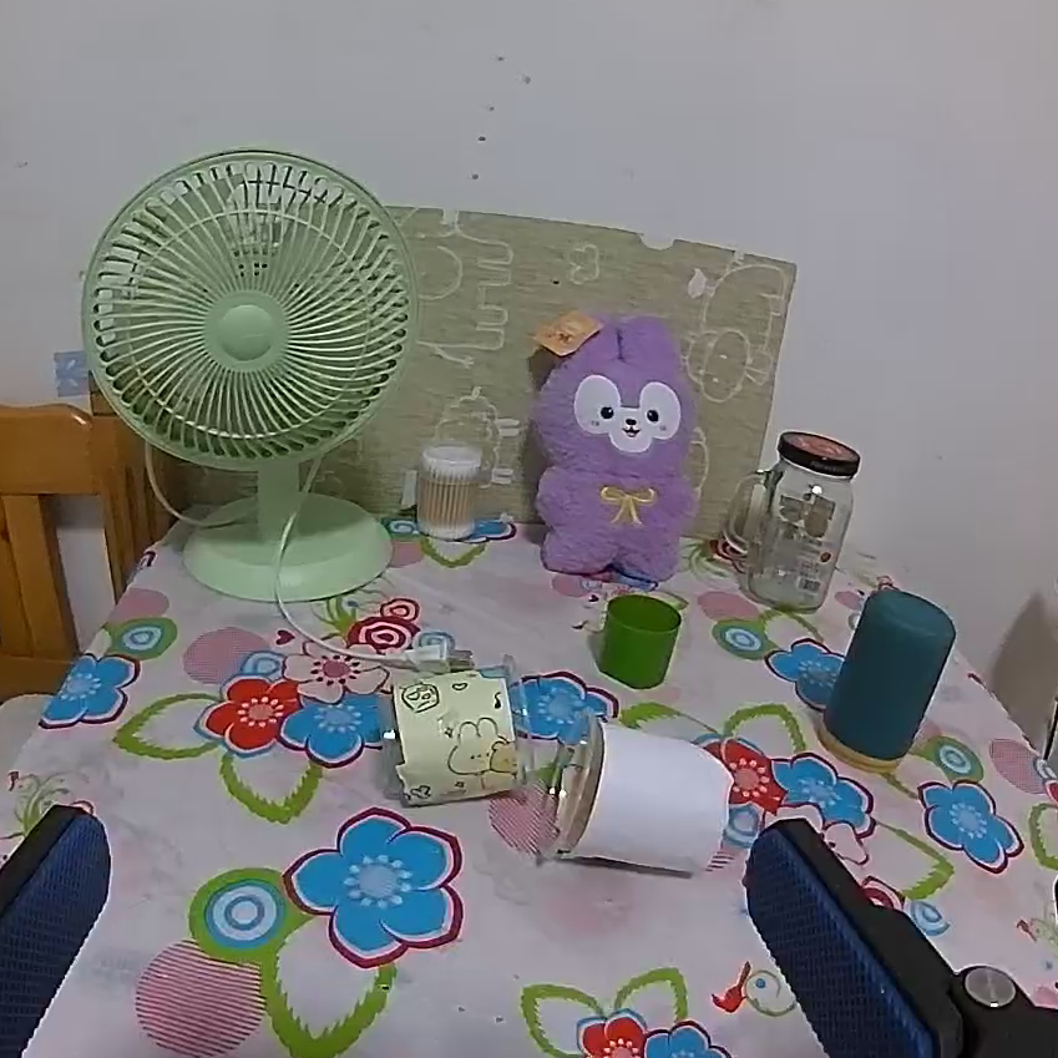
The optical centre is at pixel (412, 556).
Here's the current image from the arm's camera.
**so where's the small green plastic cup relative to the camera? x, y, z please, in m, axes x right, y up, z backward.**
(0.142, -0.031, -0.483)

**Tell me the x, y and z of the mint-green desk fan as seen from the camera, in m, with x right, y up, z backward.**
(-0.103, 0.147, -0.437)

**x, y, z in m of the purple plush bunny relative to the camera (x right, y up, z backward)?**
(0.152, 0.112, -0.596)

